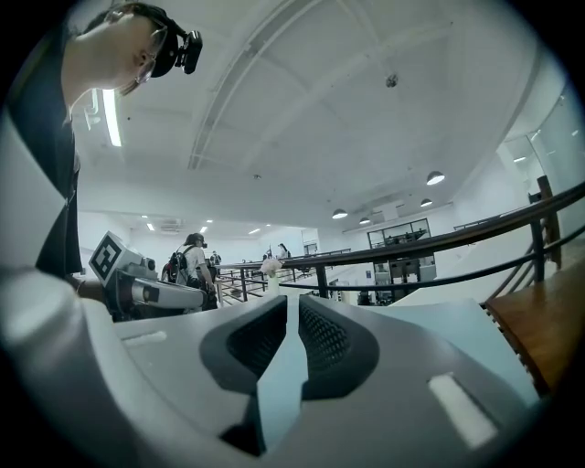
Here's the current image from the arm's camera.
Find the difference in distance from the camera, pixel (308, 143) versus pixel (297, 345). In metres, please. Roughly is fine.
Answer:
2.7 m
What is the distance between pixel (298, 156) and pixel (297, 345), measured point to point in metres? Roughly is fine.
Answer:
3.9 m
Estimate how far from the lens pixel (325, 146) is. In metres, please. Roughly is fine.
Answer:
3.2 m
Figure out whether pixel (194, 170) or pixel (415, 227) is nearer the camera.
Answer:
pixel (194, 170)
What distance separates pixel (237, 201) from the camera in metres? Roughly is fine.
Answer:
3.8 m
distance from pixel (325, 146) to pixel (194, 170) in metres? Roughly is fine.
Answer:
3.5 m
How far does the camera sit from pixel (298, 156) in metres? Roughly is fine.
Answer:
3.5 m
